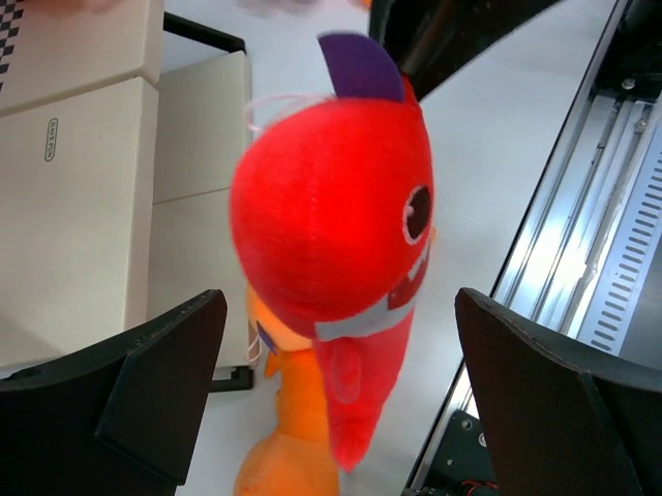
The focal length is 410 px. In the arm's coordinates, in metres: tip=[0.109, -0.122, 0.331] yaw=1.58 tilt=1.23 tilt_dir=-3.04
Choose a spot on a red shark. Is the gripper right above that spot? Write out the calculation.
Red shark: pixel (331, 207)
Where the gripper would land: (338, 300)
Error right in the picture ≈ 0.002 m
Error up in the picture ≈ 0.030 m
Picture right, in the arm's axes = (cos(yaw), sin(yaw)) = (cos(1.58), sin(1.58)) = (-0.009, 1.000)
Picture up, in the arm's axes = (-sin(yaw), cos(yaw)) = (-1.000, -0.009)
Move = error right * picture right + error up * picture up = 0.002 * (-0.009, 1.000) + 0.030 * (-1.000, -0.009) = (-0.030, 0.002) m
Target = tip + move = (0.109, -0.122) + (-0.030, 0.002) = (0.079, -0.120) m
Distance to move = sqrt((-0.030)^2 + 0.002^2) = 0.030 m
Lined up (within 0.02 m)? 0.030 >= 0.02, so no
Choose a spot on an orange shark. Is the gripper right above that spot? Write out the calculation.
Orange shark: pixel (290, 455)
Where the gripper would land: (338, 300)
Error right in the picture ≈ -0.105 m
Error up in the picture ≈ -0.085 m
Picture right, in the arm's axes = (cos(yaw), sin(yaw)) = (cos(1.58), sin(1.58)) = (-0.009, 1.000)
Picture up, in the arm's axes = (-sin(yaw), cos(yaw)) = (-1.000, -0.009)
Move = error right * picture right + error up * picture up = -0.105 * (-0.009, 1.000) + (-0.085) * (-1.000, -0.009) = (0.086, -0.104) m
Target = tip + move = (0.109, -0.122) + (0.086, -0.104) = (0.195, -0.226) m
Distance to move = sqrt(0.086^2 + (-0.104)^2) = 0.135 m
Lined up (within 0.02 m)? 0.135 >= 0.02, so no
